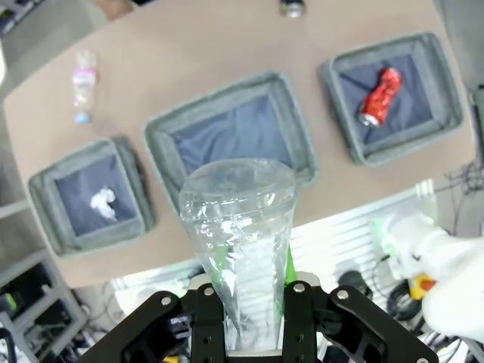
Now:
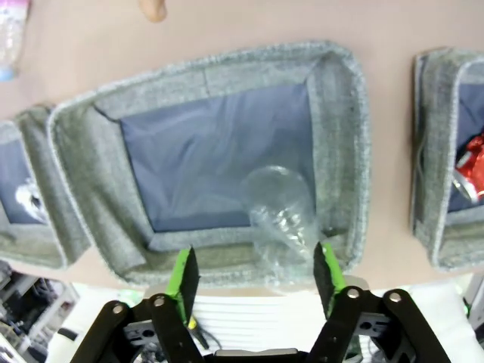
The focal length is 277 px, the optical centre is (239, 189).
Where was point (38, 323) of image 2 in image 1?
out of view
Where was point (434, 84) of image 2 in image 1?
[326, 75]
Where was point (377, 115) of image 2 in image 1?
[307, 102]
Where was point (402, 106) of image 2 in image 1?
[319, 94]
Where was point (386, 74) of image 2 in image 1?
[306, 81]
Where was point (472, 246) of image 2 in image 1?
[390, 151]
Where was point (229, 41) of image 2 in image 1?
[226, 84]
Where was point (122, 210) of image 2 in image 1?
[180, 187]
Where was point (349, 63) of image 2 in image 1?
[280, 77]
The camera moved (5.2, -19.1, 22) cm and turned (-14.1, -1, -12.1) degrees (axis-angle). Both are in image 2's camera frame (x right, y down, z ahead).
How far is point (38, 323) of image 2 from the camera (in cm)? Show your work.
In image 1: out of view, so can't triangulate
Estimated depth ≈ 166.2 cm
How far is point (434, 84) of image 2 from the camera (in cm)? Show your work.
In image 1: (326, 75)
Lens distortion: too large to triangulate
Estimated depth ≈ 19.0 cm
